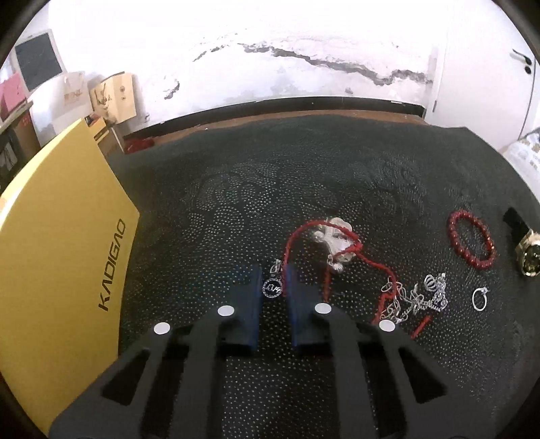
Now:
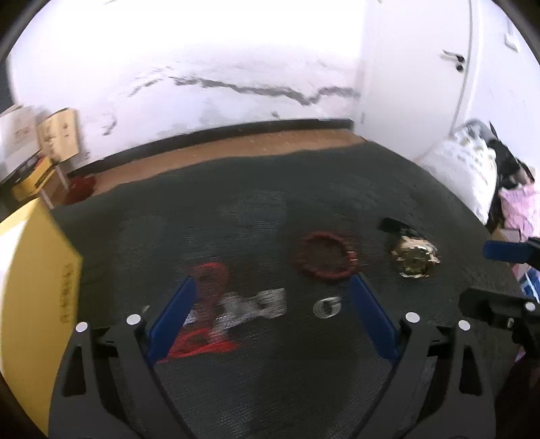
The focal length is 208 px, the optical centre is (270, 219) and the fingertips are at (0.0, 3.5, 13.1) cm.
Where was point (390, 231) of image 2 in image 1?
[509, 223]
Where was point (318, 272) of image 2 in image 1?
[471, 256]
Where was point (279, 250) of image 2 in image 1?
[432, 224]
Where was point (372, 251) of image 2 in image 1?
[498, 241]
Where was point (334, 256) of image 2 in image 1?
[477, 241]
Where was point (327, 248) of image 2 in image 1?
[470, 231]
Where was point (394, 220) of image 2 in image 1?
[515, 211]
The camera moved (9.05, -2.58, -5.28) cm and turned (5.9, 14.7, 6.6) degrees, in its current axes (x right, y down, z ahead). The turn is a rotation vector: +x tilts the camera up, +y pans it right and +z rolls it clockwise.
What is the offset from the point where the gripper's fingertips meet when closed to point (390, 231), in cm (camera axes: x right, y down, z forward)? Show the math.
In image 1: (509, 223)
Lens distortion: too large to triangulate
Depth by eye ≈ 23.3 cm
Right of the camera ≈ 15.2 cm
Down from the camera ≈ 1.6 cm
From the fingertips = (right, down, depth) - fingertips = (15.2, 1.6, 23.3) - (0.0, 3.5, 13.1) = (15.2, -1.9, 10.2) cm
Would closing now pinch that exact spot? no
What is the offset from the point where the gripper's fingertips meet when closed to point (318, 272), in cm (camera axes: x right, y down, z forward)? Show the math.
In image 1: (471, 256)
Lens distortion: too large to triangulate
Depth by eye ≈ 20.0 cm
Right of the camera ≈ 4.7 cm
Down from the camera ≈ 5.3 cm
From the fingertips = (right, down, depth) - fingertips = (4.7, 5.3, 20.0) - (0.0, 3.5, 13.1) = (4.7, 1.8, 6.9) cm
Would closing now pinch that exact spot? no
